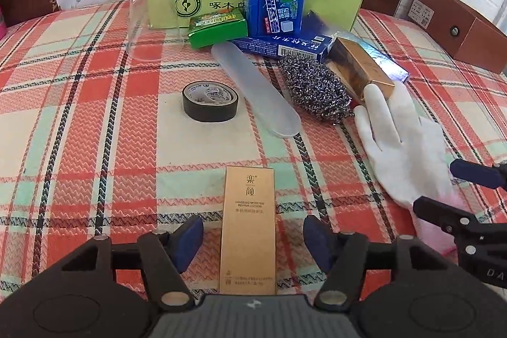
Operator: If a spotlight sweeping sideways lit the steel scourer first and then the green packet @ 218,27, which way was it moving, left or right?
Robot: Left
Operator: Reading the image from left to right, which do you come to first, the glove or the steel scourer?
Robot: The steel scourer
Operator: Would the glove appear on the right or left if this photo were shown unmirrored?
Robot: Right
